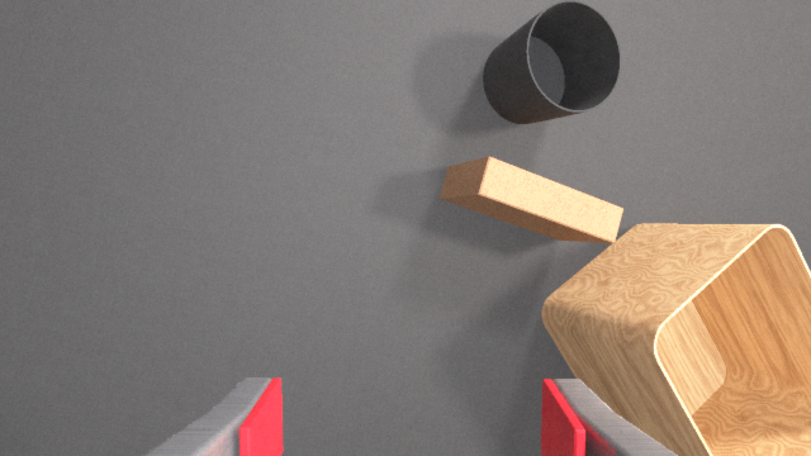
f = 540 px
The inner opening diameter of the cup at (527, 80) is 0.06 m.
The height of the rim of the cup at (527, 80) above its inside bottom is 0.05 m.
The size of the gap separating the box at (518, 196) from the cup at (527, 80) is 0.04 m.
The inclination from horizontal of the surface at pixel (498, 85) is 86 degrees.
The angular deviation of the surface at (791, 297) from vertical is 0 degrees.
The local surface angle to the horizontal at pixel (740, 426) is 90 degrees.
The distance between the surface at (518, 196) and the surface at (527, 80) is 0.07 m.
